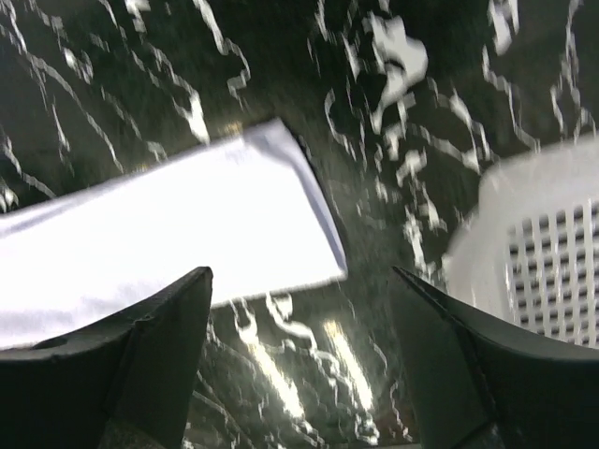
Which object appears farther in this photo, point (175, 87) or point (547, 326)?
point (547, 326)

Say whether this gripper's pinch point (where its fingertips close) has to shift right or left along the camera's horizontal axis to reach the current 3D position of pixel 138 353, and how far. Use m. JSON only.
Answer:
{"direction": "left", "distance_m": 0.036}

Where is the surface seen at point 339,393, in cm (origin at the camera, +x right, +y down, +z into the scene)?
(3.4, 15.6, 34.5)

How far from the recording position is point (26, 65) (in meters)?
0.227

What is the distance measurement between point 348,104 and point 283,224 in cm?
9.1

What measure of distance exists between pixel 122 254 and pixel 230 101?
0.515 feet

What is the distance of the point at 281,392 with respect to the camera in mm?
357

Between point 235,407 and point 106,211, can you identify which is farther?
point 235,407

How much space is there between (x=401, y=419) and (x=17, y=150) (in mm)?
397

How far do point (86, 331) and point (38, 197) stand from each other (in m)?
0.250

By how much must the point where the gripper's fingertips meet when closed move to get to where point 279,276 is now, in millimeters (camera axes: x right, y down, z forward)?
(-17, 17, 132)

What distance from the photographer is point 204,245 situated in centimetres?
27.5

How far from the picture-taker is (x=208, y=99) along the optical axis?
0.222 metres

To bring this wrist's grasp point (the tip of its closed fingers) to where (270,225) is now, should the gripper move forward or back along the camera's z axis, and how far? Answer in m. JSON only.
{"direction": "forward", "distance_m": 0.110}

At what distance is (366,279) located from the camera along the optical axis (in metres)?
0.274

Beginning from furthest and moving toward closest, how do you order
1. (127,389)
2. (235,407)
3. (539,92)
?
(235,407) → (539,92) → (127,389)

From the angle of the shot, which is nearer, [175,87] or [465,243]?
[175,87]

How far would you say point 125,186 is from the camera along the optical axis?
0.260m

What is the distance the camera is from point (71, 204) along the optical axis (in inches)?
10.81

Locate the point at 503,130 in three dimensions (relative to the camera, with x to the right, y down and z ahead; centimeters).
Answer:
(11.4, -5.6, 20.7)

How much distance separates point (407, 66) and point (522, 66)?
59 millimetres

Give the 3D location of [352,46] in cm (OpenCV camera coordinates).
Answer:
(2.7, -9.9, 19.7)

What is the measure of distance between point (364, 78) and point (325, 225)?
0.322 ft

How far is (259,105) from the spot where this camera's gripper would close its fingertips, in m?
0.120

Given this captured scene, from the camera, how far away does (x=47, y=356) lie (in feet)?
0.207

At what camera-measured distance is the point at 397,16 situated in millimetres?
187

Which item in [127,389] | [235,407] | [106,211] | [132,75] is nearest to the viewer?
[127,389]
